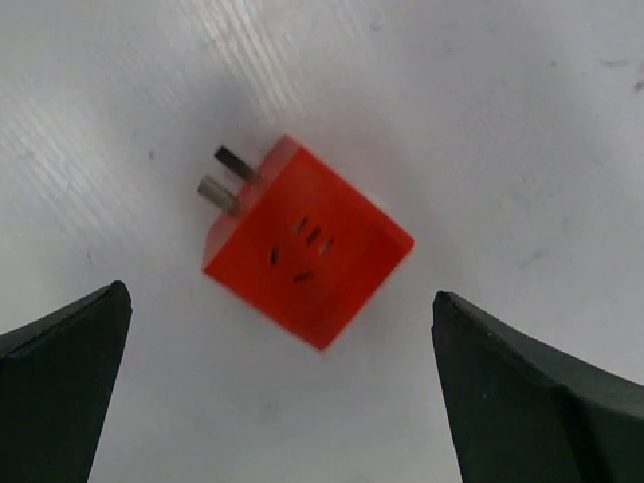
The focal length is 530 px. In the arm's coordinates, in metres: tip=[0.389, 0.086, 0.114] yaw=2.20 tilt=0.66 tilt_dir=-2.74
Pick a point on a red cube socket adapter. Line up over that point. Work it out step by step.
Red cube socket adapter: pixel (299, 244)
Where the gripper would land: (262, 256)
Gap right in the image ≈ 0.014 m
Gap up in the image ≈ 0.004 m
Image right, in the arm's axes = (cos(yaw), sin(yaw)) = (cos(2.20), sin(2.20)) = (-0.589, 0.808)
Image up, in the arm's axes = (-sin(yaw), cos(yaw)) = (-0.808, -0.589)
Move = gap right * image right + gap up * image up = 0.014 * (-0.589, 0.808) + 0.004 * (-0.808, -0.589) = (-0.011, 0.009) m
Target = tip + move = (0.389, 0.086) + (-0.011, 0.009) = (0.378, 0.095) m
Distance to move = sqrt((-0.011)^2 + 0.009^2) = 0.014 m
Lined up before moving (within 0.02 m)? 0.014 < 0.02, so yes
